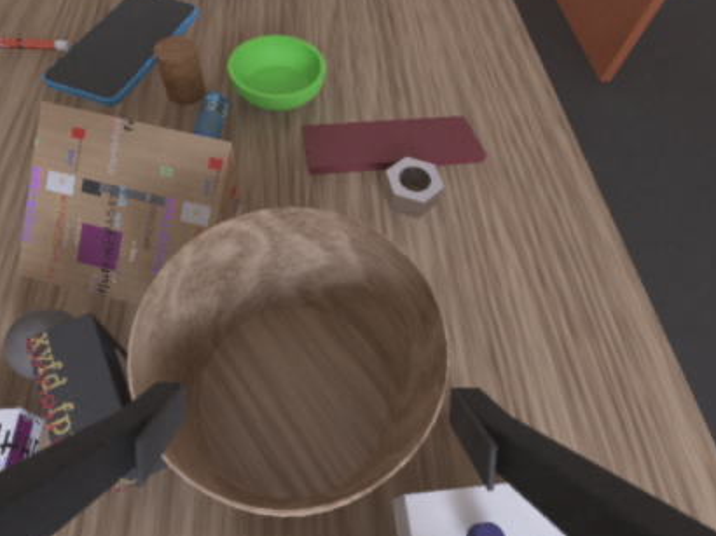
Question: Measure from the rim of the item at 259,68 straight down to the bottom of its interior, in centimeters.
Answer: 2.1

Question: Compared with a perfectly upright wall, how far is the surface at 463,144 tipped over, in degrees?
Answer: 81

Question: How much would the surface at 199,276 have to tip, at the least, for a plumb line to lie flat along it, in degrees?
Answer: 3

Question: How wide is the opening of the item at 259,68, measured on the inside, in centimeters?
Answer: 7.3

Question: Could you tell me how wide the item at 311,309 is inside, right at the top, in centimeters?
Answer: 13.3

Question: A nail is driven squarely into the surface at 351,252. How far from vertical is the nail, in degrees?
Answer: 87

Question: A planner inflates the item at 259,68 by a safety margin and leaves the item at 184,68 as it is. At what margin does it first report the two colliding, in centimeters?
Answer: 2.3

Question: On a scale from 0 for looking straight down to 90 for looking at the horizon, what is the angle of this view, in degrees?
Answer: 31

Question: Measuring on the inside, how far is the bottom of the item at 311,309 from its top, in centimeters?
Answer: 9.2

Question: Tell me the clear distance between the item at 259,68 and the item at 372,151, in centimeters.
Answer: 1.5

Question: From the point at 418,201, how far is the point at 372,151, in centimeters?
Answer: 6.8

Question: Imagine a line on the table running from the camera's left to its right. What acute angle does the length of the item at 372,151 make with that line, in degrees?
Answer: 10

